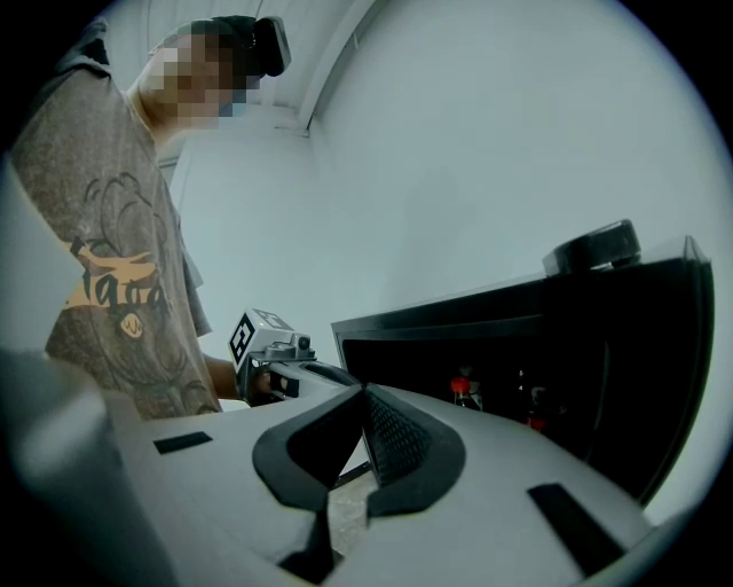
please estimate depth for the point at (253, 184)
[inches] Answer in JSON. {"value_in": 36.3}
How long would a straight line from the point at (518, 269) to the point at (292, 240) be? [inches] Answer in JSON. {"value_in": 42.8}
How long would a straight line from the point at (483, 328) to the point at (521, 219) be? [inches] Answer in JSON. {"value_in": 17.0}
Looking at this photo, what's the depth of the point at (380, 244)? [inches] Answer in JSON. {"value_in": 30.5}
Depth reading at the point at (518, 269)? [inches] Answer in JSON. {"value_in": 14.5}
Work out whether the point at (521, 219) or the point at (292, 240) is the more distant one. Answer in JSON. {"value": "point at (292, 240)"}
checking depth order, the point at (483, 328) or the point at (443, 242) nearer the camera? Answer in JSON. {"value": "point at (483, 328)"}
how far is the point at (380, 244) from the point at (253, 184) in real life
[inches] Answer in JSON. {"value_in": 38.6}
